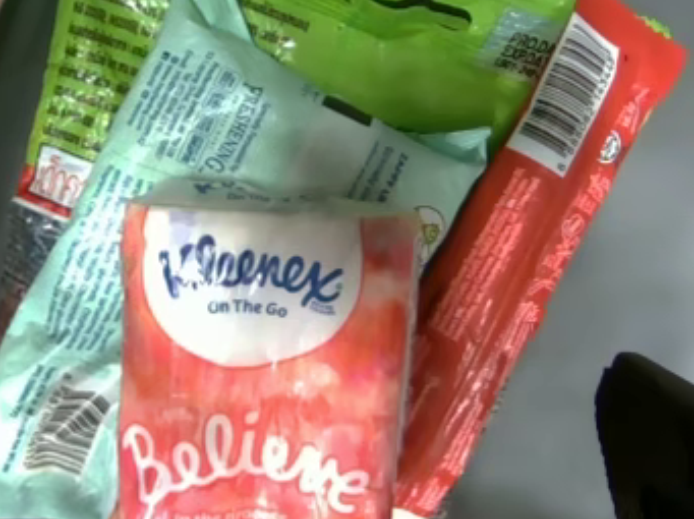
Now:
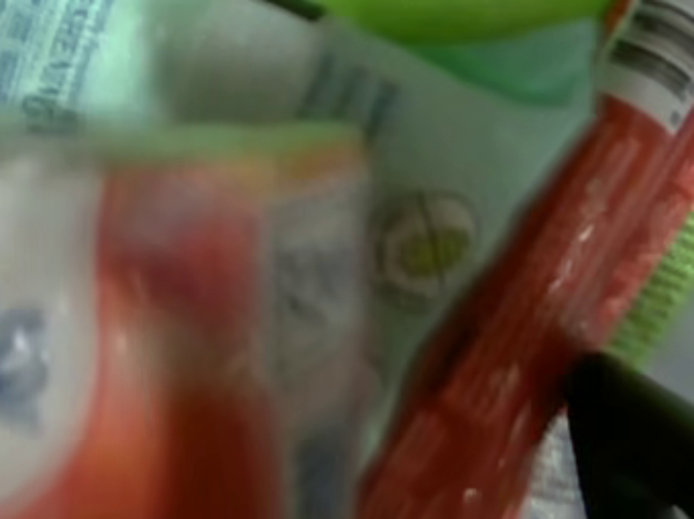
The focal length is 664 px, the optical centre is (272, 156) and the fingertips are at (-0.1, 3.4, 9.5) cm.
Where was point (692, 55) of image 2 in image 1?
[567, 131]
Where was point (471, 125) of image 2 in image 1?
[437, 173]
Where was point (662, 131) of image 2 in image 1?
[553, 173]
